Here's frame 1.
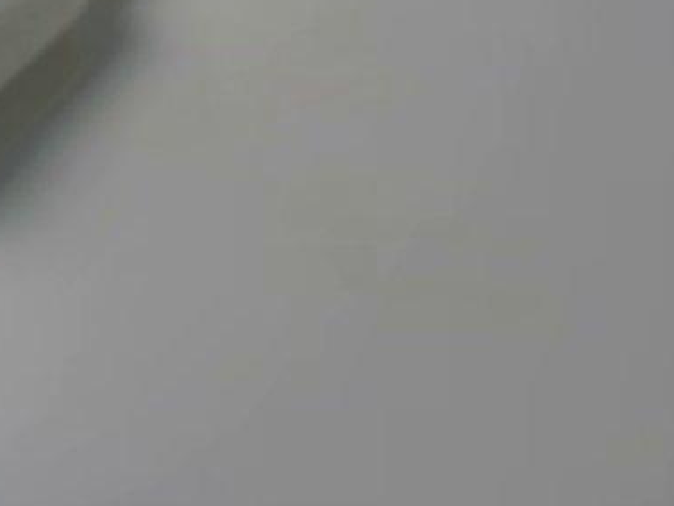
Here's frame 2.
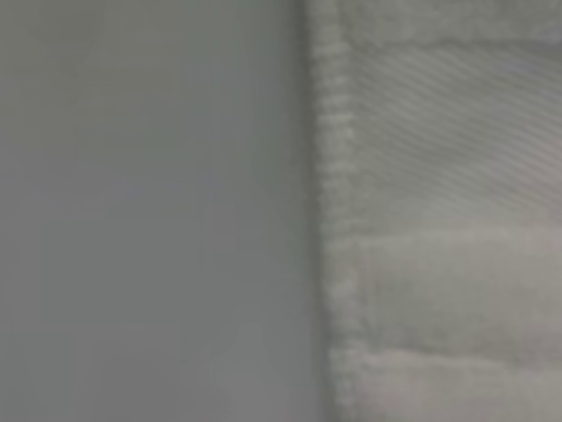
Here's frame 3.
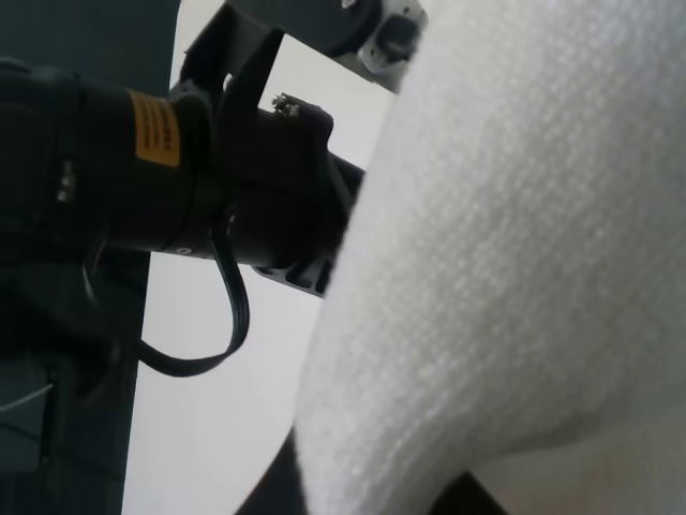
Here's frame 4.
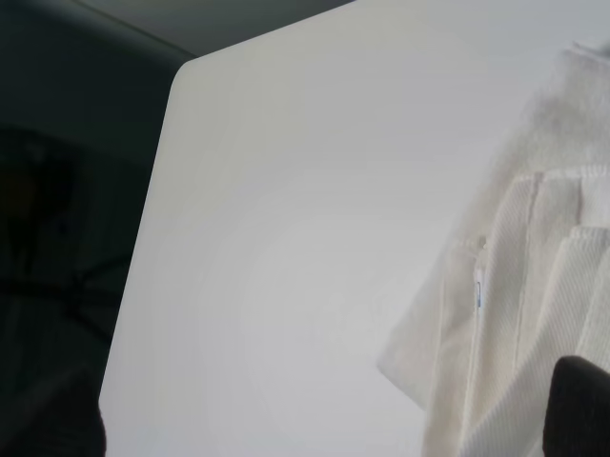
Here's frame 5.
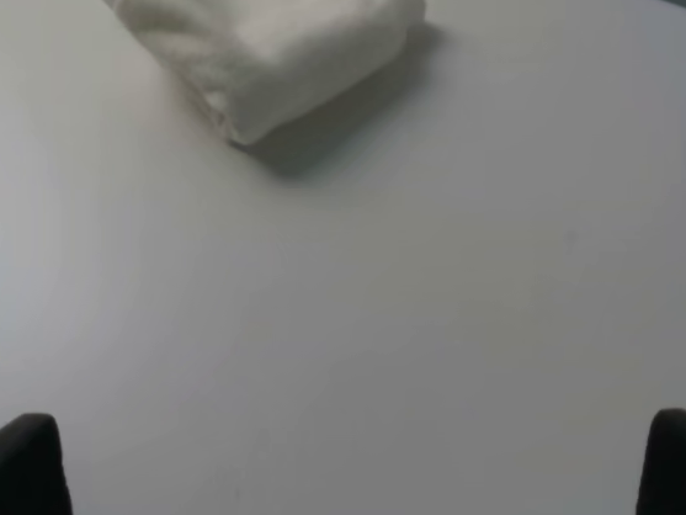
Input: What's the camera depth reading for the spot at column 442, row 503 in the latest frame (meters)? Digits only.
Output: 0.358
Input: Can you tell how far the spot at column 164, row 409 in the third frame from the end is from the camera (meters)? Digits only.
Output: 0.627
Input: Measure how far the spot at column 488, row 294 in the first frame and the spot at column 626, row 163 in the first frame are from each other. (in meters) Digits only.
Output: 0.105
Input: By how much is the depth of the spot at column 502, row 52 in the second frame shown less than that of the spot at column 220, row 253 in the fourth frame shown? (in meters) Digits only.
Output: 0.349
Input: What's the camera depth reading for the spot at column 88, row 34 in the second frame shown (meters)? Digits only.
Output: 0.155
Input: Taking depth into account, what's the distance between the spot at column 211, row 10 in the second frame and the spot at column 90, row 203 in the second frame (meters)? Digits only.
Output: 0.040
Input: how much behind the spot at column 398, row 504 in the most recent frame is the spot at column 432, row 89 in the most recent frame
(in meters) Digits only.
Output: 0.161
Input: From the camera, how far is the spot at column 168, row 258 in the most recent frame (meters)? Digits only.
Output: 0.437
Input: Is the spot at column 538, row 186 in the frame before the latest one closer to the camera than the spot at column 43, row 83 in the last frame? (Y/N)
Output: Y
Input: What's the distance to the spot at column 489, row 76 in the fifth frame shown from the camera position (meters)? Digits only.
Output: 0.525
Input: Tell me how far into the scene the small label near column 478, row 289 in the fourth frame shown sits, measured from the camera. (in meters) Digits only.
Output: 0.295
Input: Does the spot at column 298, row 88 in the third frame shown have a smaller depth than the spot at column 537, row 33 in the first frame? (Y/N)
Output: Y
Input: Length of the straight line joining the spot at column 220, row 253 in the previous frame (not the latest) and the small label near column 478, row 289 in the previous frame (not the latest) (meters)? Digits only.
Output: 0.254
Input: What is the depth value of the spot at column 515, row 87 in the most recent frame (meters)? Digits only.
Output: 0.520
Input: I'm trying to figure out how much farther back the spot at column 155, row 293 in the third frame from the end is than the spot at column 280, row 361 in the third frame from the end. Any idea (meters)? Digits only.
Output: 0.191
